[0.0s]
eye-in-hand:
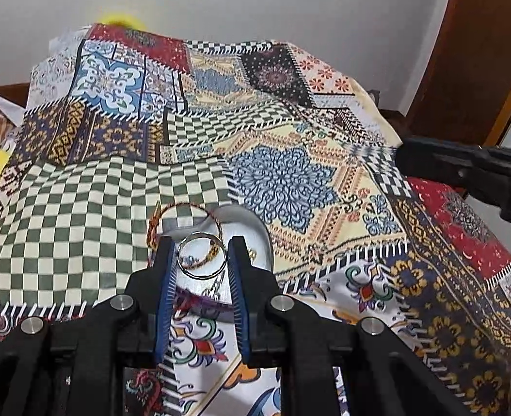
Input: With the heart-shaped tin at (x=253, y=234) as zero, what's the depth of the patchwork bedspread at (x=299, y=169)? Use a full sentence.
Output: The depth of the patchwork bedspread at (x=299, y=169) exceeds that of the heart-shaped tin at (x=253, y=234) by 0.093 m.
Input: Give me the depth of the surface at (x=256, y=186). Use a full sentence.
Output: The distance between the lens and the surface at (x=256, y=186) is 0.321 m.
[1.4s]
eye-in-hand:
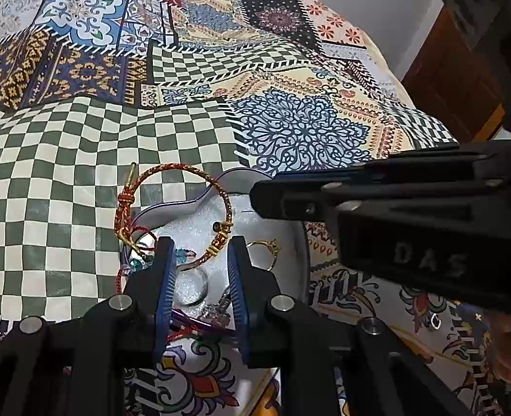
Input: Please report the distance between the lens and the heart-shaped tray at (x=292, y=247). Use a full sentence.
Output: The depth at the heart-shaped tray at (x=292, y=247) is 0.165 m.
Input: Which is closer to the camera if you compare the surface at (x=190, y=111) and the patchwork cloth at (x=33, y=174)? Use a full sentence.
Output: When the surface at (x=190, y=111) and the patchwork cloth at (x=33, y=174) are compared by distance to the camera, the closer is the patchwork cloth at (x=33, y=174).
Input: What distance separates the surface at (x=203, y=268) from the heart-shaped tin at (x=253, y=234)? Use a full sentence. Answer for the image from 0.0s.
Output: The direct distance between the surface at (x=203, y=268) and the heart-shaped tin at (x=253, y=234) works out to 0.052 m.
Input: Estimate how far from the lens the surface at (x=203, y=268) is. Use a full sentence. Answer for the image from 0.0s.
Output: The image puts the surface at (x=203, y=268) at a depth of 0.233 m.
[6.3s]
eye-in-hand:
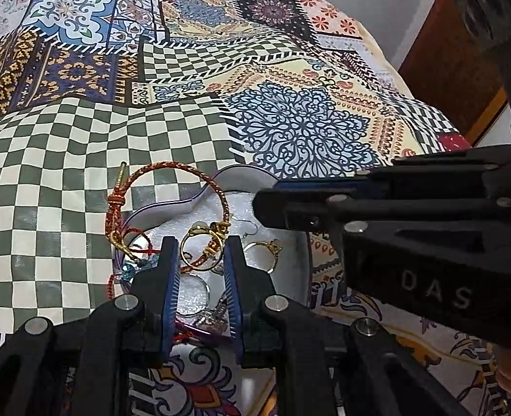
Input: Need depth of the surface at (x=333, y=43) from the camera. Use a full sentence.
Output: From the lens, the surface at (x=333, y=43) is about 0.530 m away.
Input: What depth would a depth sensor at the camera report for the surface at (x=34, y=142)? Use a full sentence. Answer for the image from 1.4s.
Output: Along the camera's viewing axis, the surface at (x=34, y=142) is 0.158 m out.
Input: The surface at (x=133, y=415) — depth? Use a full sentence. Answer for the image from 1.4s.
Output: The estimated depth of the surface at (x=133, y=415) from the camera is 0.109 m.
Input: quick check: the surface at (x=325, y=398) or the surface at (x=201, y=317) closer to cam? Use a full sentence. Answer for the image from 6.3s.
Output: Weighing the surface at (x=325, y=398) against the surface at (x=201, y=317) for camera distance, the nearer is the surface at (x=325, y=398).
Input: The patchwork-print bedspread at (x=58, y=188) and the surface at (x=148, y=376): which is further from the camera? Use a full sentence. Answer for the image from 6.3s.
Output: Of the two, the patchwork-print bedspread at (x=58, y=188) and the surface at (x=148, y=376), the farther is the patchwork-print bedspread at (x=58, y=188).
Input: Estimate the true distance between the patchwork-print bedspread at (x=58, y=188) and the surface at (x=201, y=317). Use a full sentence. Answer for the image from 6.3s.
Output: Going straight from the patchwork-print bedspread at (x=58, y=188) to the surface at (x=201, y=317) covers 0.112 m.
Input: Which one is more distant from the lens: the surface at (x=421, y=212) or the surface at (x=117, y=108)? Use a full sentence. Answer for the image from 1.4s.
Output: Between the surface at (x=421, y=212) and the surface at (x=117, y=108), the one lying at greater depth is the surface at (x=117, y=108).
